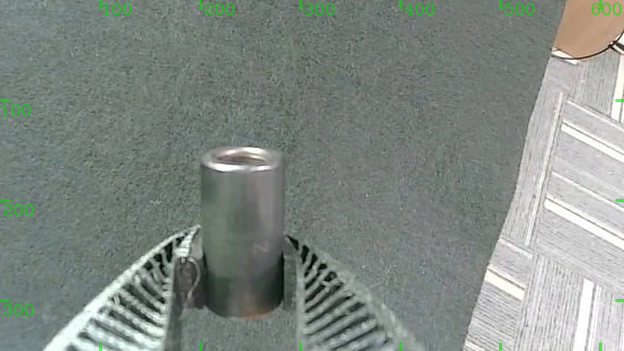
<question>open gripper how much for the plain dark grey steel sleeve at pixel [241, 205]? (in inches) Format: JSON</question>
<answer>{"value_in": 0.7}</answer>
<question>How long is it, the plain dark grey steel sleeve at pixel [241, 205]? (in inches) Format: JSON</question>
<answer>{"value_in": 1.6}</answer>
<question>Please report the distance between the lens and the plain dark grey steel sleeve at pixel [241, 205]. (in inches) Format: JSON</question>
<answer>{"value_in": 4.5}</answer>
